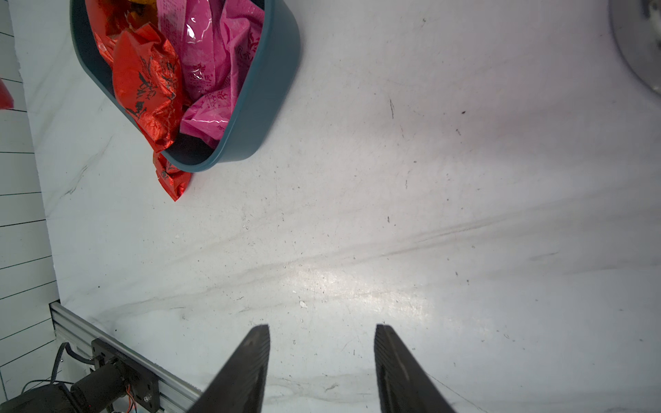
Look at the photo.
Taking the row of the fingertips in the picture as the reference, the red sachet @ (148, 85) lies above it.
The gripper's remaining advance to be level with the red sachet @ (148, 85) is 143 millimeters.
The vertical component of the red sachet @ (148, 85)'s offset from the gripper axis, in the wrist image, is 86 millimeters up.
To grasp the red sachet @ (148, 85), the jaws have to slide left.
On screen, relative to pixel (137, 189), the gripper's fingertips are lower.
